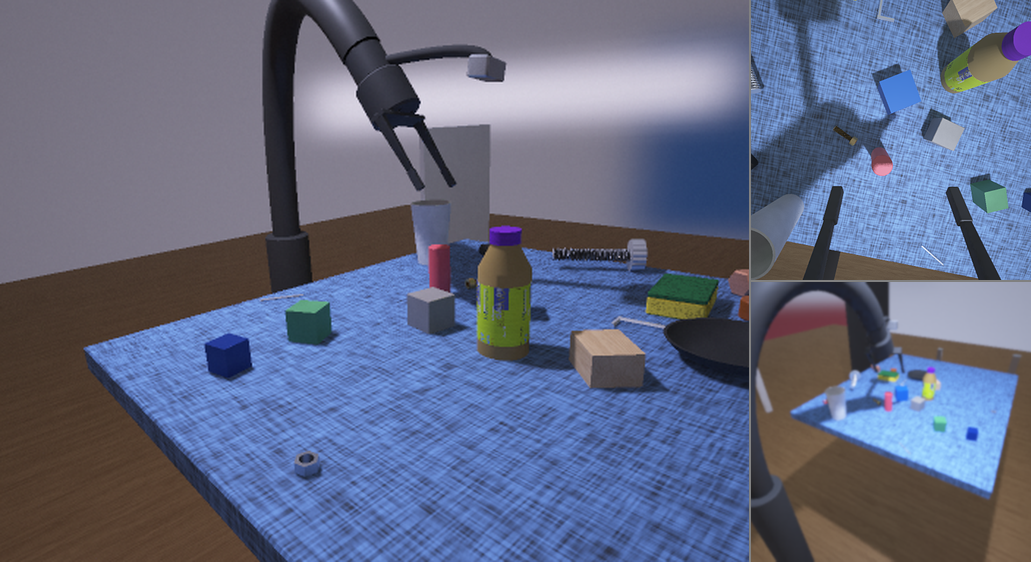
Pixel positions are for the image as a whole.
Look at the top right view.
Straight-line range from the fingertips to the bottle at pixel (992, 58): one hundred seventy-three millimetres.
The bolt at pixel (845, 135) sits one hundred fifty-five millimetres from the gripper's fingertips.
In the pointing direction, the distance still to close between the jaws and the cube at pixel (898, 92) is one hundred forty millimetres.
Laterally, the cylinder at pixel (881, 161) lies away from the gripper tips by eleven millimetres left.
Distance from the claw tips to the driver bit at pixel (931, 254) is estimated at two hundred sixty-five millimetres.
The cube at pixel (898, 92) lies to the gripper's right.
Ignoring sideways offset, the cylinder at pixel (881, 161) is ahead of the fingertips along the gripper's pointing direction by sixty-seven millimetres.
